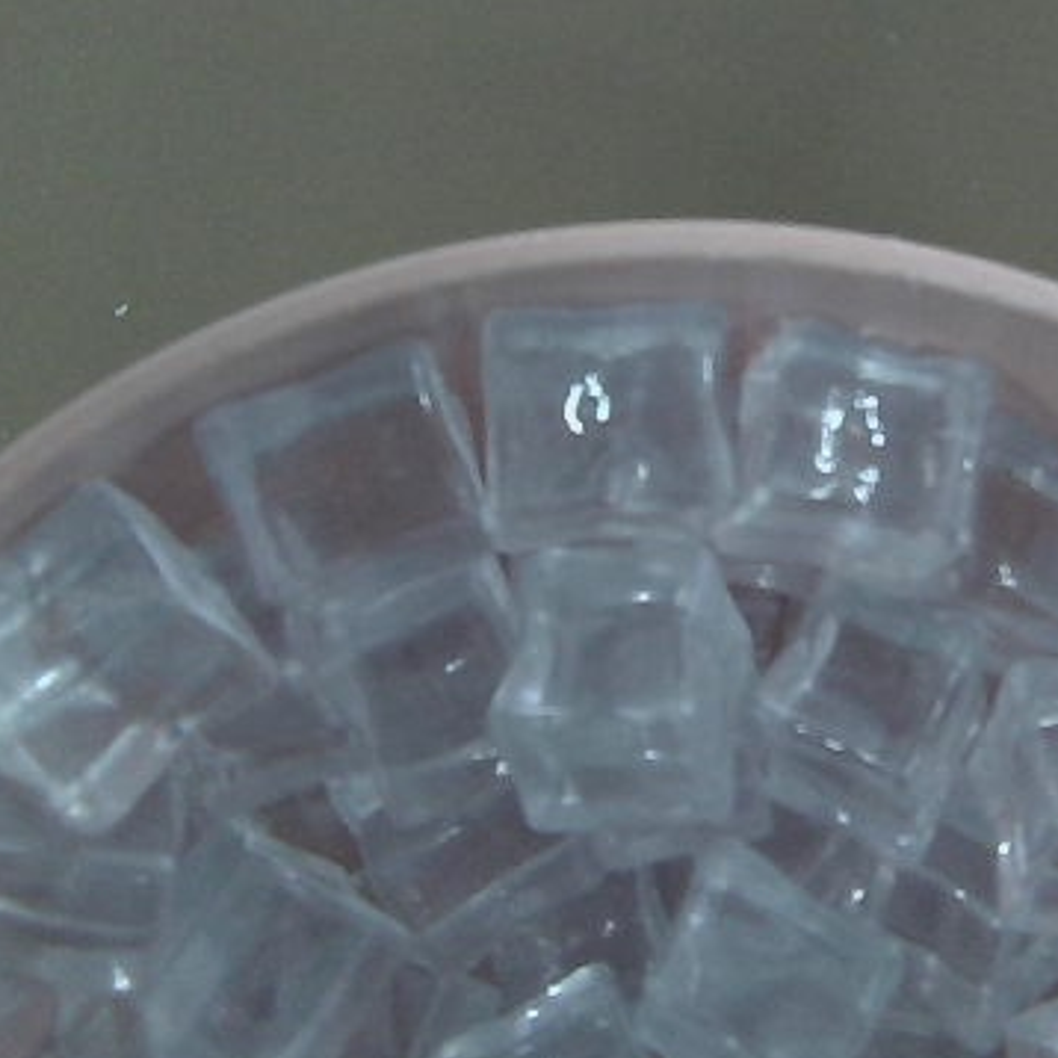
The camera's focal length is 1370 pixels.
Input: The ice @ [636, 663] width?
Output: approx. 2.6 cm
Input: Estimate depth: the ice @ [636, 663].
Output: approx. 14.1 cm
